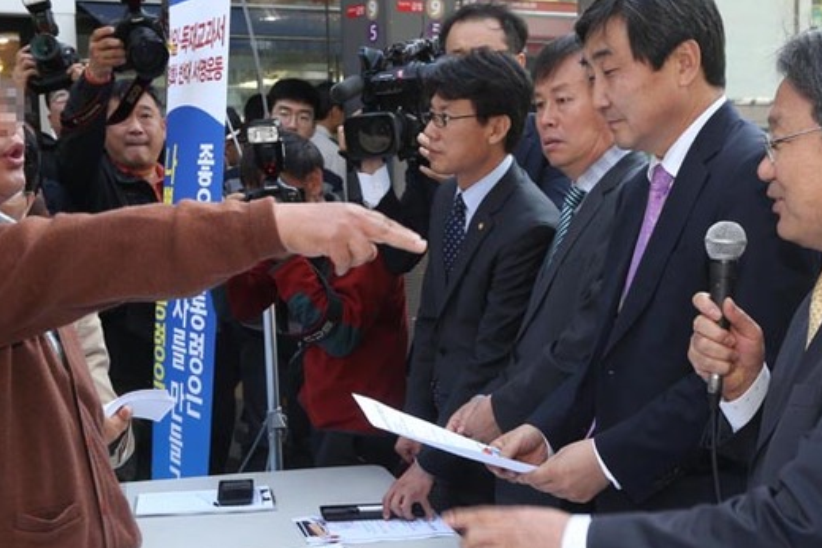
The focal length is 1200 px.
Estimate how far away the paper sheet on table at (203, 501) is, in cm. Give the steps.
Endpoints: (133, 505), (275, 498)
Real size ≈ 35.5 cm
Size in pixels = √((275 − 133)² + (505 − 498)²) = 142 px
Distance = focal length × real size ÷ size in pixels = 1200 × 35.5 ÷ 142 = 300.0 cm
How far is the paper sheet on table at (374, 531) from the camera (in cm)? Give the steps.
Endpoints: (299, 531), (452, 531)
Real size ≈ 34.9 cm
Size in pixels = 452 − 299 = 153 px
Distance = focal length × real size ÷ size in pixels = 1200 × 34.9 ÷ 153 = 273.7 cm
